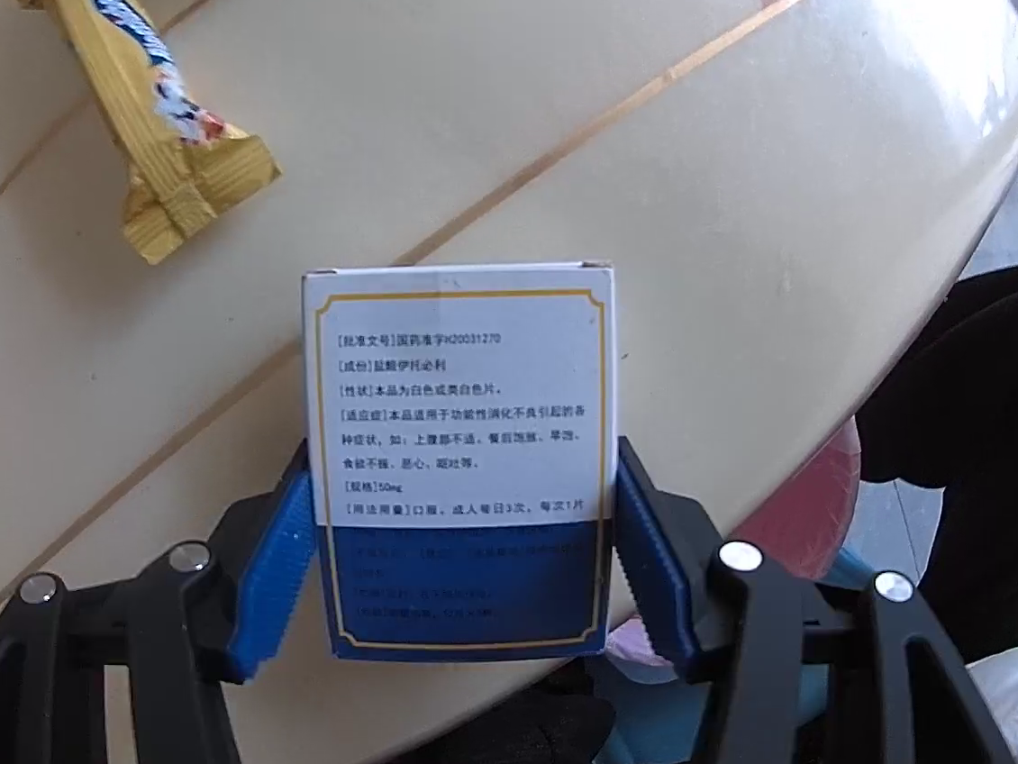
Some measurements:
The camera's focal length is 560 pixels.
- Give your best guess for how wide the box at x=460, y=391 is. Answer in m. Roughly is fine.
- 0.06m.
